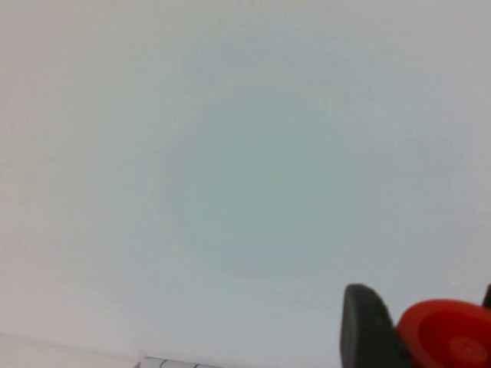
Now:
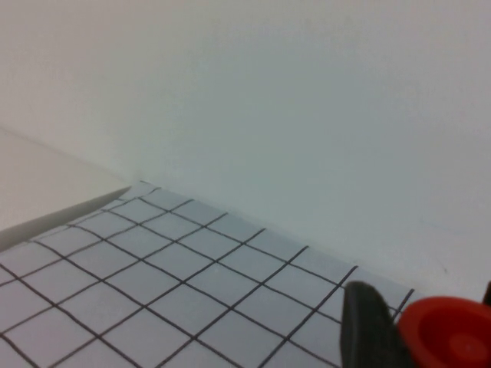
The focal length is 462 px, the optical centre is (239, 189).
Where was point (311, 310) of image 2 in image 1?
out of view
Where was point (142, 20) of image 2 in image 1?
[111, 229]
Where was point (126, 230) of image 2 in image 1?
out of view
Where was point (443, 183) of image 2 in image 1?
[390, 301]
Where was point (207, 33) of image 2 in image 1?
[170, 230]
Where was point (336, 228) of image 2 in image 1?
[325, 350]
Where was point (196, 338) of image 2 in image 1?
out of view
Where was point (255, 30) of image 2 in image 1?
[208, 222]
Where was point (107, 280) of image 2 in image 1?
out of view
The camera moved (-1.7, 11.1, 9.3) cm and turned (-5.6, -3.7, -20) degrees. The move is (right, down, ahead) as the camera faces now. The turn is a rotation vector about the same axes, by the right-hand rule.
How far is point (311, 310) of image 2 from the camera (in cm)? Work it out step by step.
Same point in image 1: out of view, so can't triangulate
Estimated depth ≈ 33.1 cm
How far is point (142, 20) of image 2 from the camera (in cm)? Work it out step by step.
Same point in image 1: (111, 229)
Lens distortion: small
With the camera's turn undone = (111, 229) rotated by (5.6, 3.7, 20) degrees = (144, 144)
Parallax in y = 144 - 20 = 124 px
Pixels from centre = 144 - 189 = -45 px
Depth = (focal length × move down - pixels from centre × move ahead) / parallax = (462 × 11.1 - (-45) × 9.3) / 124 = (5128.2 - (-418.5)) / 124 = 5546.7 / 124 = 44.7 cm
